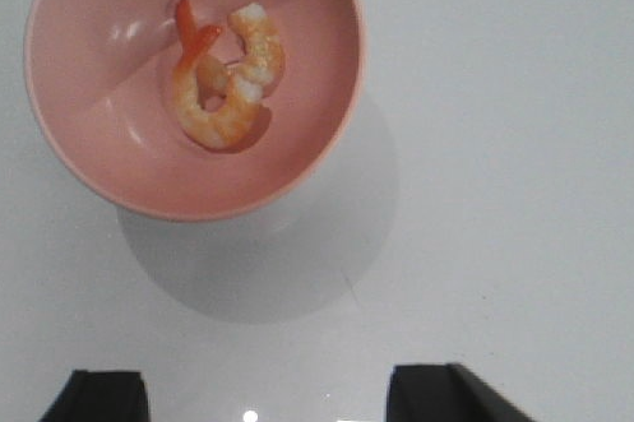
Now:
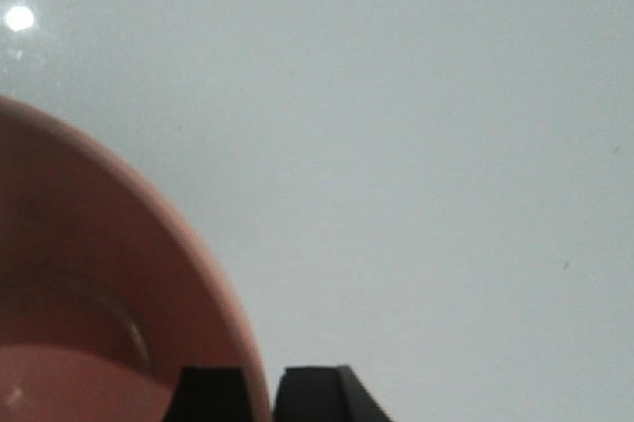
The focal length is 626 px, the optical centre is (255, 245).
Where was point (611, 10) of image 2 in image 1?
out of view
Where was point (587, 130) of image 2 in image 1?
out of view
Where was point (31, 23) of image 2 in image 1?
out of view
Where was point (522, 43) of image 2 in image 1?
out of view
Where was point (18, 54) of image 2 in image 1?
out of view
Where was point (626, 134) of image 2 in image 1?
out of view
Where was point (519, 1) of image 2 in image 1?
out of view
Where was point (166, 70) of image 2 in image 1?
out of view
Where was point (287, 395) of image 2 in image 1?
on the gripper
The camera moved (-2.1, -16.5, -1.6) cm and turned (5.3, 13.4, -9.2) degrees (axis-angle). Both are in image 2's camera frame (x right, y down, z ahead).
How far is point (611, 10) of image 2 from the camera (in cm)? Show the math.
In image 1: out of view, so can't triangulate
Depth by eye ≈ 42.5 cm
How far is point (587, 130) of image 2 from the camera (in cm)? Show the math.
In image 1: out of view, so can't triangulate
Depth by eye ≈ 40.5 cm
